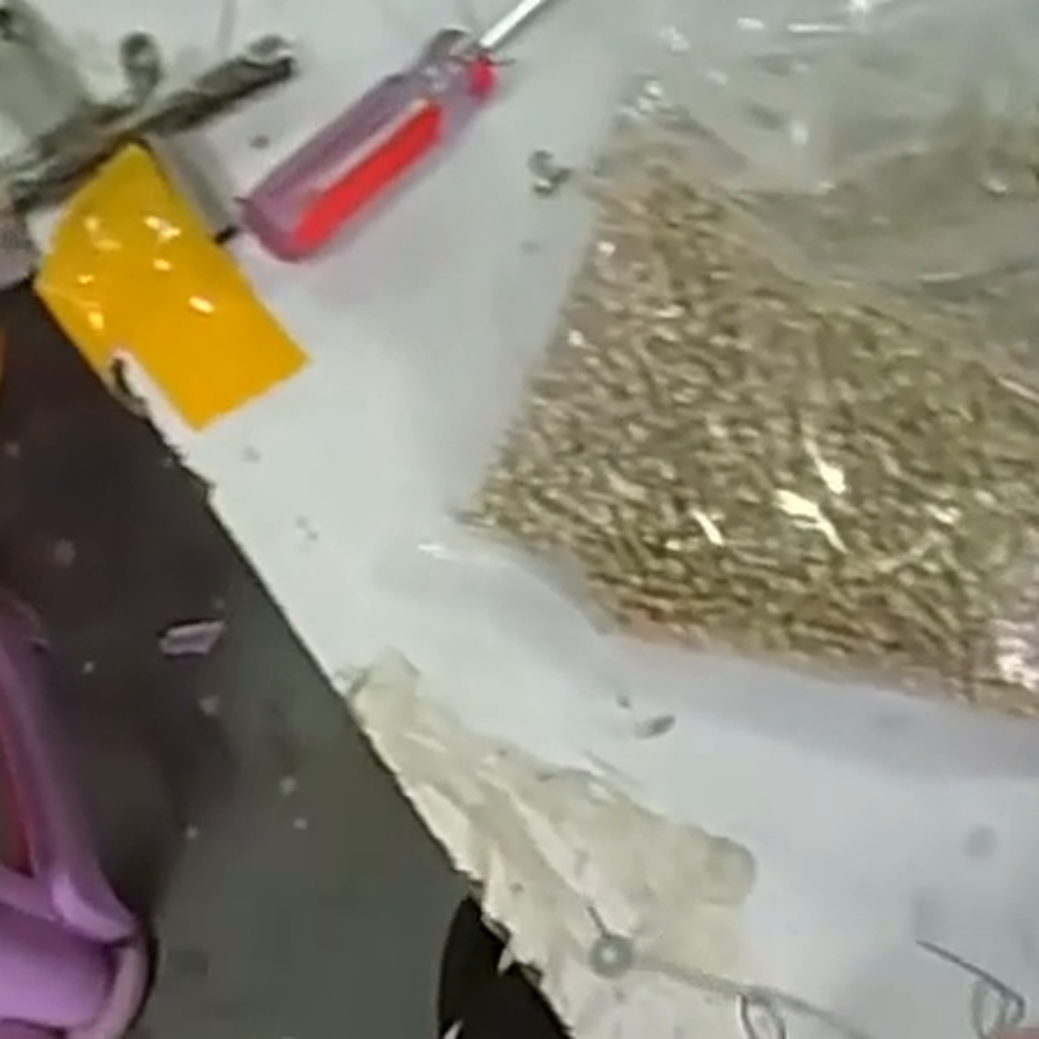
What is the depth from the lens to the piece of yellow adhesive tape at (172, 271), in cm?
47.4
